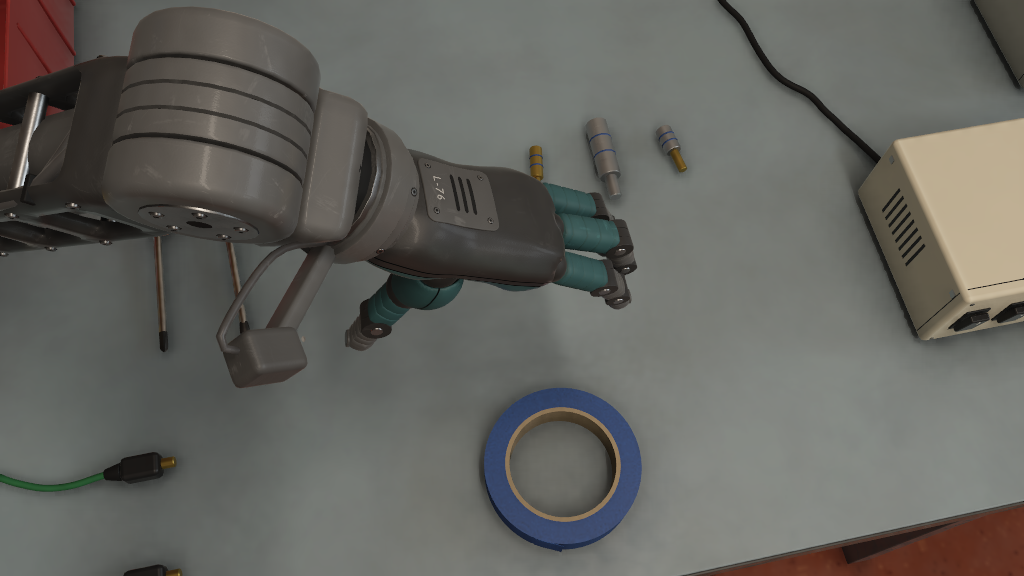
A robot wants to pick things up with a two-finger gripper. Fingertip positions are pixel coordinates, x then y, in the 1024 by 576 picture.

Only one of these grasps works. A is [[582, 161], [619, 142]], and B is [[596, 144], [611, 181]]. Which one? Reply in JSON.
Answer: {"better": "A", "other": "too_narrow"}

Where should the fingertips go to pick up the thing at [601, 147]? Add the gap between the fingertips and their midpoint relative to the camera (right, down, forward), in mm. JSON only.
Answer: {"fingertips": [[581, 166], [626, 159]], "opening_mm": 39, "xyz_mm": [79, -107, 767]}

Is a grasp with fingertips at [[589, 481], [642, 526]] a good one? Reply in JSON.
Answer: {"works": true}

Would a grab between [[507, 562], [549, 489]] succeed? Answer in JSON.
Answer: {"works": true}

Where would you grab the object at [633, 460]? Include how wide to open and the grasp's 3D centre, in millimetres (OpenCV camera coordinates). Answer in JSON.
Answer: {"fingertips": [[595, 481], [649, 497]], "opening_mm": 41, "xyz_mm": [80, 146, 648]}

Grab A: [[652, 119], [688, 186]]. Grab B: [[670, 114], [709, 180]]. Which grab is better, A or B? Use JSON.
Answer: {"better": "A", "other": "misses"}

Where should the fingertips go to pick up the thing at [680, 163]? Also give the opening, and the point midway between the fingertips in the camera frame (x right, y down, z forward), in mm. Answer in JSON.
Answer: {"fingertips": [[653, 158], [689, 146]], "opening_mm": 34, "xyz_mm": [137, -117, 774]}

